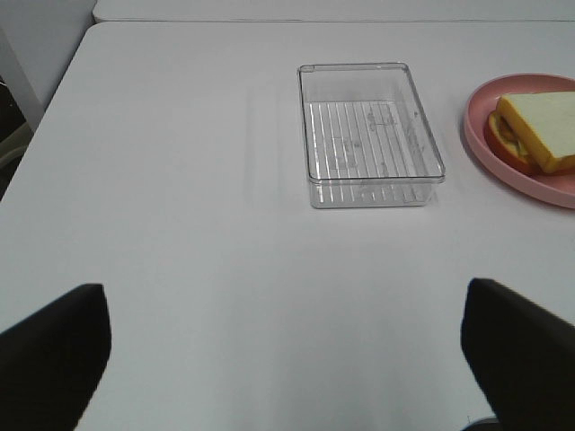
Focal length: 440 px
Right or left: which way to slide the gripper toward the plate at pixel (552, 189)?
right
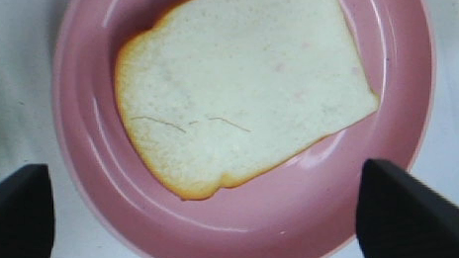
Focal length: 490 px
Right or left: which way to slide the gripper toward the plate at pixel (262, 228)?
right
